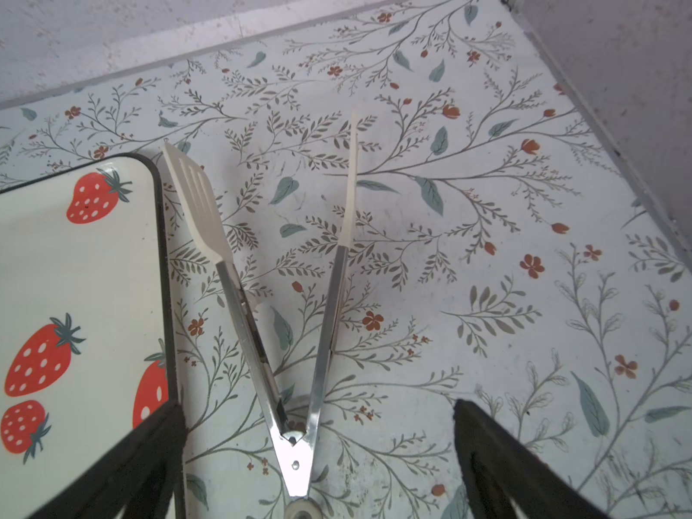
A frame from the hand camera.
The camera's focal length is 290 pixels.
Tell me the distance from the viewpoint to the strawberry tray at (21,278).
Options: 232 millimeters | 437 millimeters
232 millimeters
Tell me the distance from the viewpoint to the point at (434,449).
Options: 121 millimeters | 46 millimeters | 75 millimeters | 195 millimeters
195 millimeters
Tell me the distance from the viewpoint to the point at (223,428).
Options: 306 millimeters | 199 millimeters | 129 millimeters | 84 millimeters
199 millimeters
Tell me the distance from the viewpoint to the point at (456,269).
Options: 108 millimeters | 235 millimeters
235 millimeters
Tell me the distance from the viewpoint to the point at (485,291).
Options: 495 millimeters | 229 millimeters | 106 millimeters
229 millimeters
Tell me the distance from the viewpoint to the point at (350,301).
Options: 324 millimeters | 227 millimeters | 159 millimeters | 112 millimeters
227 millimeters
